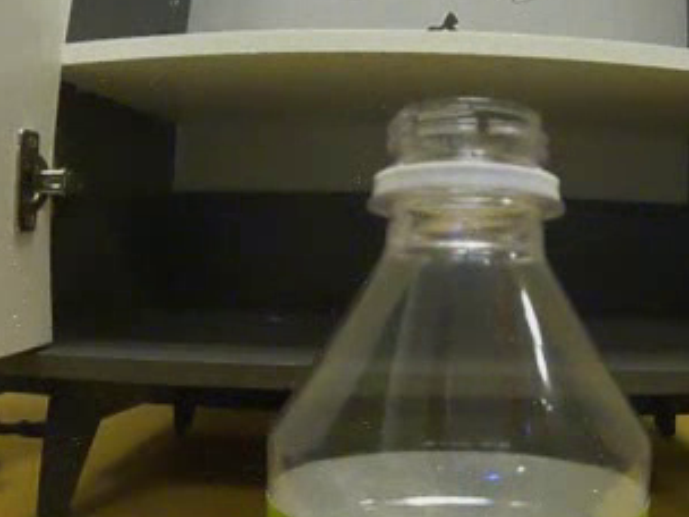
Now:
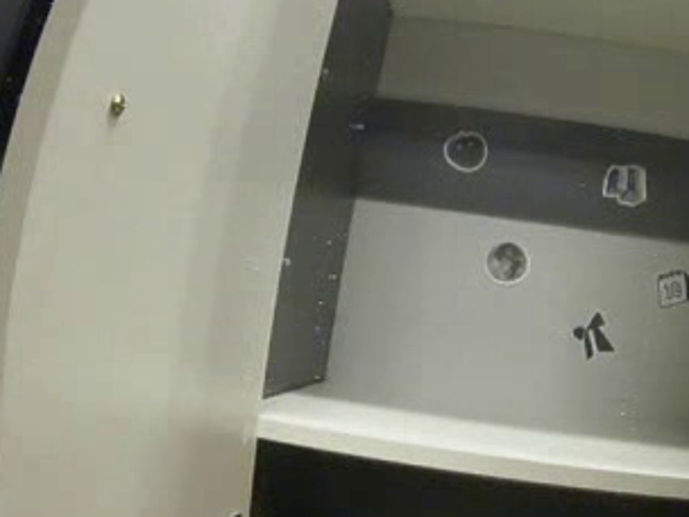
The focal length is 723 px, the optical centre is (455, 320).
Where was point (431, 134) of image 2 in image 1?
out of view
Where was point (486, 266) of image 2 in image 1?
out of view
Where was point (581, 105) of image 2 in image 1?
out of view
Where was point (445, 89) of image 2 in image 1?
out of view
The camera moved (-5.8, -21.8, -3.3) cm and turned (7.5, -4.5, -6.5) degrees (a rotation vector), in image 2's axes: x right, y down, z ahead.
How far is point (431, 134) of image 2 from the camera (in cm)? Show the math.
Match in image 1: out of view, so can't triangulate
Depth: about 68.1 cm
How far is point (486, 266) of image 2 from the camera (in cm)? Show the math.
Match in image 1: out of view, so can't triangulate
Depth: about 68.3 cm
